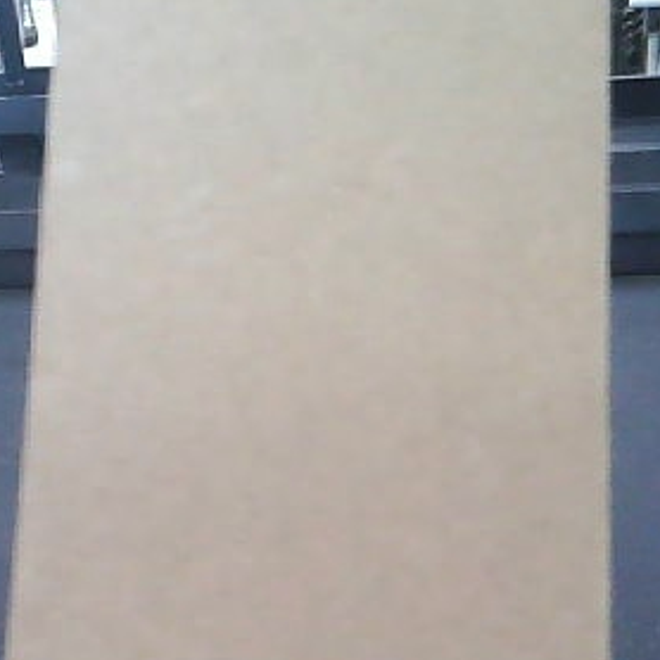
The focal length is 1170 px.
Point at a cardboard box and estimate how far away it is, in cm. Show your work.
Position in the image: (314, 373)
Edge pixels: (22, 467), (608, 467)
Size in pixels = 608 - 22 = 586 px
True size ≈ 4.6 cm
Depth = focal length × true size / size in pixels = 1170 × 4.6 / 586 = 9.2 cm
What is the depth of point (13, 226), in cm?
114.6
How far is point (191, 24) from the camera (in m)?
0.10
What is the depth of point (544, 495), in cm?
9.0
